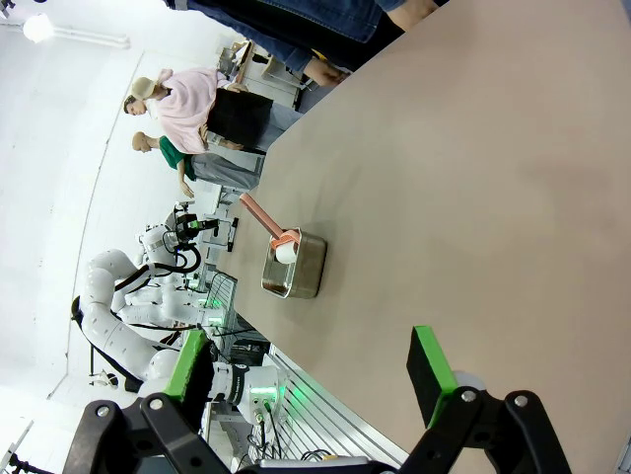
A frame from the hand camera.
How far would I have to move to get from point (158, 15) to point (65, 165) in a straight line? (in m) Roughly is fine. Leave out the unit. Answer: 2.3
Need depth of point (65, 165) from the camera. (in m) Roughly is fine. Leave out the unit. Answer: 3.7
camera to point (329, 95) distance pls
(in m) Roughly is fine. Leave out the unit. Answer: 0.8
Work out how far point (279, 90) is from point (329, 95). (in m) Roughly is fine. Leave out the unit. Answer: 3.4
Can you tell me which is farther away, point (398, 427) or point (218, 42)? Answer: point (218, 42)
